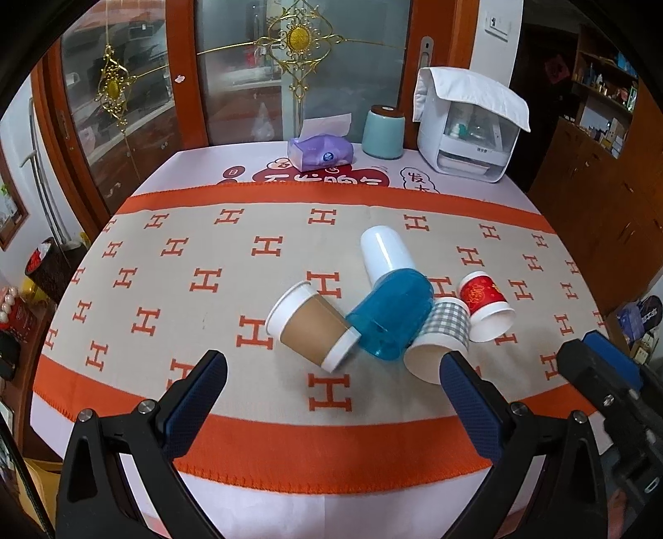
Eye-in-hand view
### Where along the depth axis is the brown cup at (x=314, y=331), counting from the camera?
9.7 inches

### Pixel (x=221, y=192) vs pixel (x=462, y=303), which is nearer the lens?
pixel (x=462, y=303)

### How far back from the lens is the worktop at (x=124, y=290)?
12.7 inches

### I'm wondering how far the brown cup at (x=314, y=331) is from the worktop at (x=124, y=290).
13.4 inches

